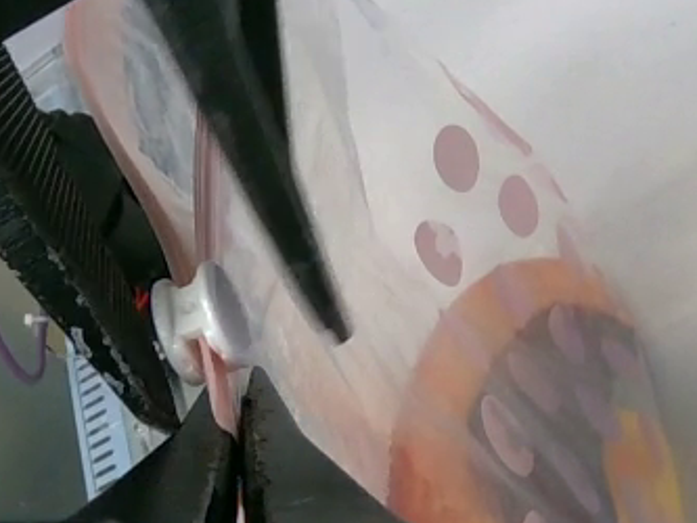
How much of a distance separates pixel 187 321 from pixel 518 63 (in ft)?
1.515

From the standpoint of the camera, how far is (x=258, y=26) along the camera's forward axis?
0.145m

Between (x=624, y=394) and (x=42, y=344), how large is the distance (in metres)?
0.420

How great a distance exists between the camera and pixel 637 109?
50.0 cm

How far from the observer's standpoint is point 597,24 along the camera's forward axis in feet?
1.777

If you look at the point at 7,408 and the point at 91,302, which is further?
the point at 7,408

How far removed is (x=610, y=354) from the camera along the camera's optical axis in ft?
1.396

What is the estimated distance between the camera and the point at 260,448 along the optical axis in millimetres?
105

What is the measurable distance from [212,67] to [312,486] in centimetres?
5.6

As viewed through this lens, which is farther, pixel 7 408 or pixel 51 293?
pixel 7 408

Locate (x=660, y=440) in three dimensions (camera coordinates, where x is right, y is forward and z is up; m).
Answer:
(0.145, 0.400, -0.085)

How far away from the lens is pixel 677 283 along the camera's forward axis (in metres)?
0.440

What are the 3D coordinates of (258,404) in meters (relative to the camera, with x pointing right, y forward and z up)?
(-0.014, 0.126, -0.022)

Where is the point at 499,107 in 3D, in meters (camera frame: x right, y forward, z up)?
(0.093, 0.541, 0.096)

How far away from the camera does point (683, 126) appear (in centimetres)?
48.2

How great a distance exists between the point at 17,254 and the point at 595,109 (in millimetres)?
451

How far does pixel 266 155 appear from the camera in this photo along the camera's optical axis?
0.115 meters

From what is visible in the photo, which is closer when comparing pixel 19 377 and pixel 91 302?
pixel 91 302

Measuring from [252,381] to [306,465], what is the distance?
0.128ft

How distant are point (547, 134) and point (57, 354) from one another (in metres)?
0.383

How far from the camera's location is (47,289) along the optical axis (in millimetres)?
116
